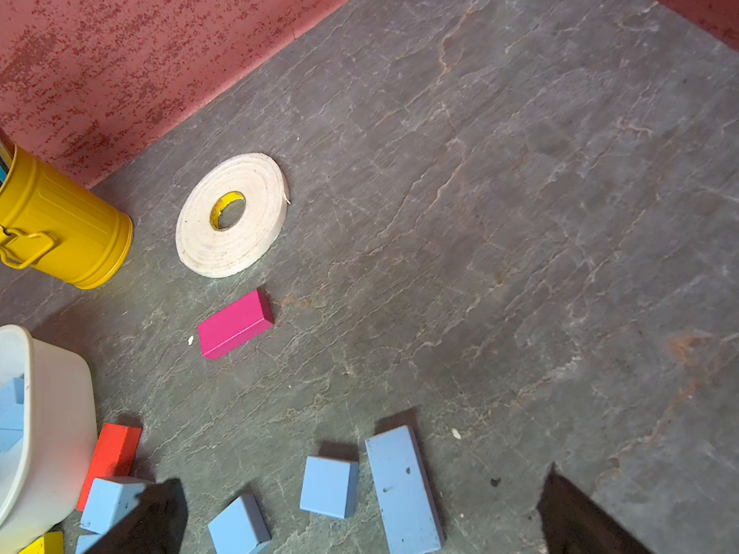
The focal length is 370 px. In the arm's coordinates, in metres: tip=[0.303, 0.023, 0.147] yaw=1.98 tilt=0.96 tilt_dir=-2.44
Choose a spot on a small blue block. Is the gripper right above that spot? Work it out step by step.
Small blue block: at (240, 535)
Going straight down, the gripper lands at: (451, 491)
Offset right in the picture ≈ -0.130 m
Offset up in the picture ≈ -0.025 m
Picture right, in the arm's axes = (cos(yaw), sin(yaw)) = (cos(1.98), sin(1.98)) = (-0.398, 0.917)
Picture up, in the arm's axes = (-sin(yaw), cos(yaw)) = (-0.917, -0.398)
Move = offset right * picture right + offset up * picture up = -0.130 * (-0.398, 0.917) + (-0.025) * (-0.917, -0.398) = (0.075, -0.109) m
Goal = tip + move = (0.303, 0.023) + (0.075, -0.109) = (0.378, -0.086) m
Length of the move = sqrt(0.075^2 + (-0.109)^2) = 0.132 m
Lined up (within 0.02 m)? 0.132 >= 0.02, so no
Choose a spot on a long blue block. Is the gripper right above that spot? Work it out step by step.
Long blue block: at (413, 530)
Going straight down, the gripper lands at: (451, 491)
Offset right in the picture ≈ -0.020 m
Offset up in the picture ≈ -0.018 m
Picture right, in the arm's axes = (cos(yaw), sin(yaw)) = (cos(1.98), sin(1.98)) = (-0.398, 0.917)
Picture up, in the arm's axes = (-sin(yaw), cos(yaw)) = (-0.917, -0.398)
Move = offset right * picture right + offset up * picture up = -0.020 * (-0.398, 0.917) + (-0.018) * (-0.917, -0.398) = (0.024, -0.011) m
Goal = tip + move = (0.303, 0.023) + (0.024, -0.011) = (0.327, 0.012) m
Length of the move = sqrt(0.024^2 + (-0.011)^2) = 0.026 m
Lined up (within 0.02 m)? 0.026 >= 0.02, so no
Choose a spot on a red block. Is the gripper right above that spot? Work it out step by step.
Red block: at (117, 441)
Going straight down, the gripper lands at: (451, 491)
Offset right in the picture ≈ -0.255 m
Offset up in the picture ≈ 0.030 m
Picture right, in the arm's axes = (cos(yaw), sin(yaw)) = (cos(1.98), sin(1.98)) = (-0.398, 0.917)
Picture up, in the arm's axes = (-sin(yaw), cos(yaw)) = (-0.917, -0.398)
Move = offset right * picture right + offset up * picture up = -0.255 * (-0.398, 0.917) + 0.030 * (-0.917, -0.398) = (0.074, -0.246) m
Goal = tip + move = (0.303, 0.023) + (0.074, -0.246) = (0.377, -0.223) m
Length of the move = sqrt(0.074^2 + (-0.246)^2) = 0.257 m
Lined up (within 0.02 m)? 0.257 >= 0.02, so no
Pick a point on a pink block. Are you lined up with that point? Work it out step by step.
Pink block: at (243, 321)
Going straight down, the gripper lands at: (451, 491)
Offset right in the picture ≈ -0.146 m
Offset up in the picture ≈ 0.110 m
Picture right, in the arm's axes = (cos(yaw), sin(yaw)) = (cos(1.98), sin(1.98)) = (-0.398, 0.917)
Picture up, in the arm's axes = (-sin(yaw), cos(yaw)) = (-0.917, -0.398)
Move = offset right * picture right + offset up * picture up = -0.146 * (-0.398, 0.917) + 0.110 * (-0.917, -0.398) = (-0.043, -0.178) m
Goal = tip + move = (0.303, 0.023) + (-0.043, -0.178) = (0.260, -0.155) m
Length of the move = sqrt((-0.043)^2 + (-0.178)^2) = 0.183 m
Lined up (within 0.02 m)? 0.183 >= 0.02, so no
